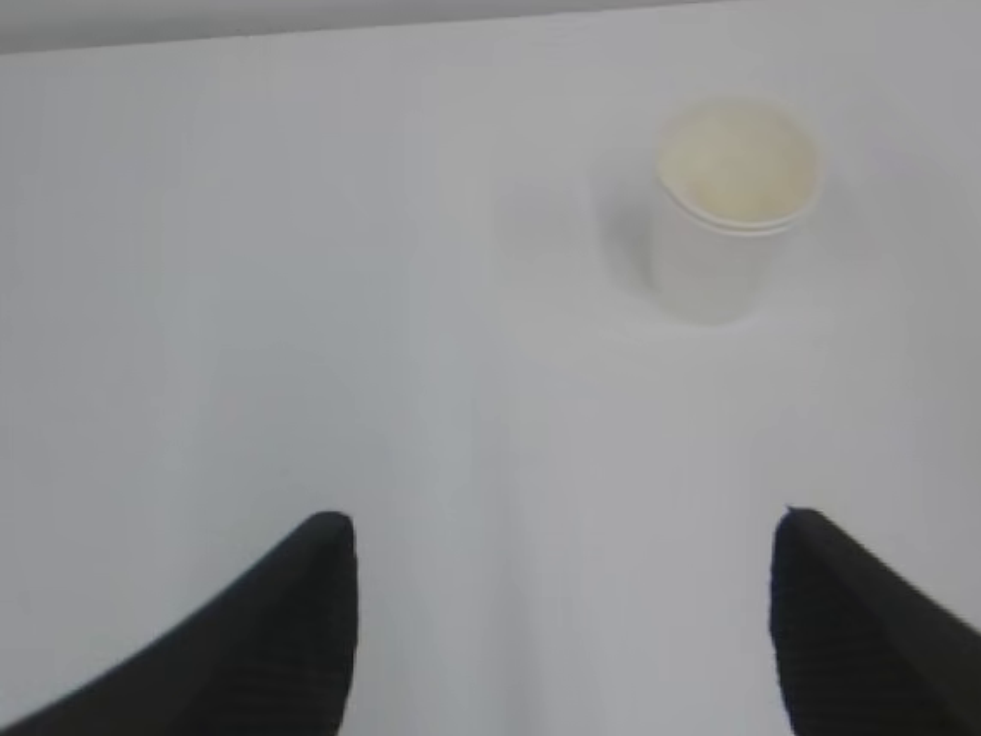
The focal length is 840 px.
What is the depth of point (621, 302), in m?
0.407
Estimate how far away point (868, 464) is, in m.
0.361
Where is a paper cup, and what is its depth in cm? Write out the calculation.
Location: (738, 156)
Edge pixels: (724, 321), (746, 99)
Apparent size = √((746 − 724)² + (321 − 99)²) = 223 px
Physical size ≈ 10.0 cm
Depth = focal length × physical size / apparent size = 840 × 10.0 / 223 = 37.7 cm
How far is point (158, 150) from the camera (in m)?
0.458
